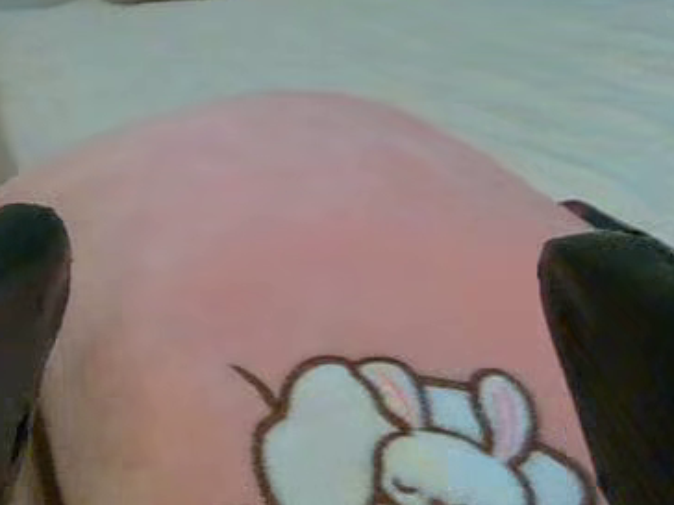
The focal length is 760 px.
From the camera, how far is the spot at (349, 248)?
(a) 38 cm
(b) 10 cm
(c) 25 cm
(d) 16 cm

(c)

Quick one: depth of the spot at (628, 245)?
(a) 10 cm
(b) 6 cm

(a)

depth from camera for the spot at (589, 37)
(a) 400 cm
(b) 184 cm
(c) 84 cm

(c)

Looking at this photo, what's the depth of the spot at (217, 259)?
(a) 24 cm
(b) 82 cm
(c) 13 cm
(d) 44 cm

(a)

